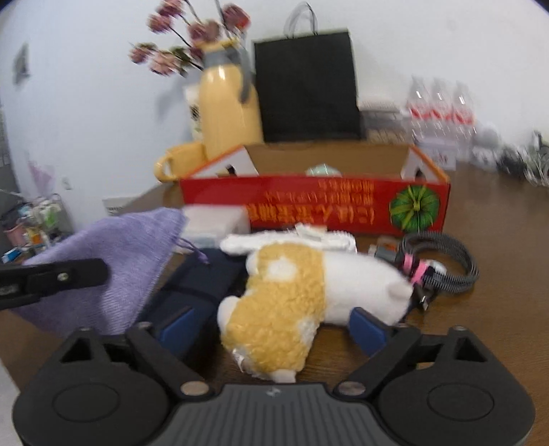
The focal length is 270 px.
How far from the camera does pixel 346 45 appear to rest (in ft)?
1.630

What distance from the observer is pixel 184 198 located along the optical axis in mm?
340

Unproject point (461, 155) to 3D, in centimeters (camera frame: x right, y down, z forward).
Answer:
(49.8, -19.5, 57.3)

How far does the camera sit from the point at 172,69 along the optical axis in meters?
0.572

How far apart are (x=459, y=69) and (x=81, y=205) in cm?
187.3

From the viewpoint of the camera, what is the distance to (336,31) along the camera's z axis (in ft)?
1.610

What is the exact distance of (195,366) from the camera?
0.165 meters

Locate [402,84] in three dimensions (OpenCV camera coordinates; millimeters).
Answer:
(340, -381, 592)

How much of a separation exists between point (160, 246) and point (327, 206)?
18.1 centimetres

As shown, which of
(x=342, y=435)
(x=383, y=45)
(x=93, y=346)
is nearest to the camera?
(x=342, y=435)

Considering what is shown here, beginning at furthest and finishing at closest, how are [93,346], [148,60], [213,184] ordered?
[148,60]
[213,184]
[93,346]

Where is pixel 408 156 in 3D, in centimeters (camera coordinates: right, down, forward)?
(24.2, -12.5, 43.3)

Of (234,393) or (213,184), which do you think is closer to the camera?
(234,393)

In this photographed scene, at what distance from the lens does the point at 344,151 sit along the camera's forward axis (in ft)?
1.568

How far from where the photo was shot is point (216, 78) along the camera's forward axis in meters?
0.510

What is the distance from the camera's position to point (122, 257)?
17.4cm

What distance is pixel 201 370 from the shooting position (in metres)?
0.162

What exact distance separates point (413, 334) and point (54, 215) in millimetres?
1864

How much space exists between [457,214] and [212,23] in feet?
2.103

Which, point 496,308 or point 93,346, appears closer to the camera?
point 93,346

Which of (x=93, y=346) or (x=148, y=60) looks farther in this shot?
(x=148, y=60)

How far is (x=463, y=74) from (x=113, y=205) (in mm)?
1519

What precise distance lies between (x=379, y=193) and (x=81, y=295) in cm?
28.5
